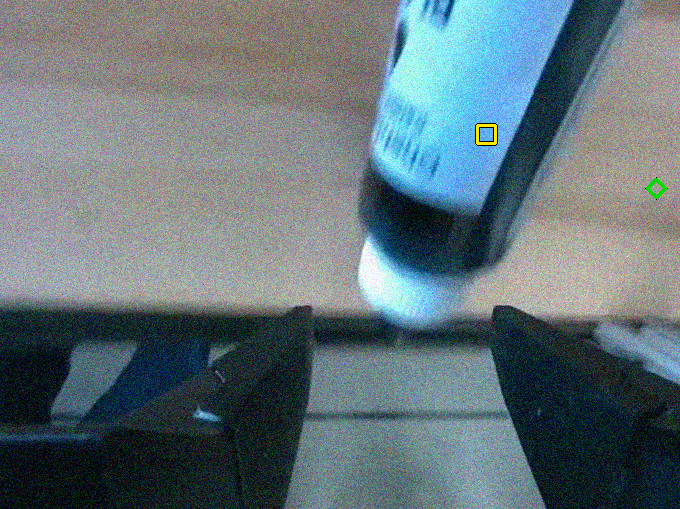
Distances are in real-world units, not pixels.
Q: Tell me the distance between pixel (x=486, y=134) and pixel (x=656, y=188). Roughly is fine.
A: 8 centimetres
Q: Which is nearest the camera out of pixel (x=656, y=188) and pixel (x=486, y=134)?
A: pixel (x=486, y=134)
